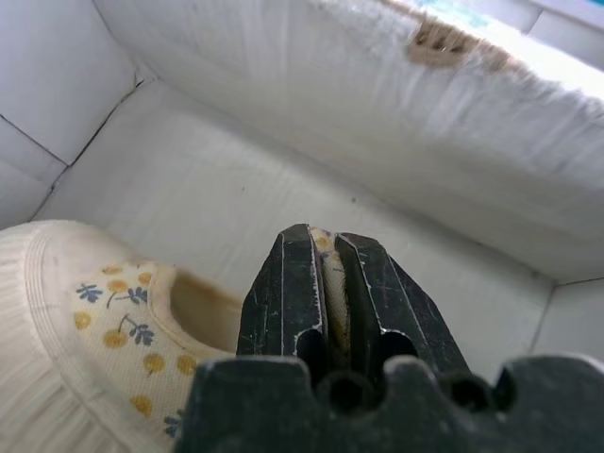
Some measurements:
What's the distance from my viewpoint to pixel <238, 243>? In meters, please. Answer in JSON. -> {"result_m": 0.19}
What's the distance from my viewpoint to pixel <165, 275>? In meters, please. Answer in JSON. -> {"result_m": 0.12}
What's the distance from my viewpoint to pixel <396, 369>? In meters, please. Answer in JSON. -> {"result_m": 0.06}
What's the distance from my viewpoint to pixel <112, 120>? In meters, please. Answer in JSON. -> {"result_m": 0.21}
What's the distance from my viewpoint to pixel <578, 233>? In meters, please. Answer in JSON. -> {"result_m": 0.14}
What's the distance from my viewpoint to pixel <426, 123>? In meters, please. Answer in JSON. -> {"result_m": 0.13}
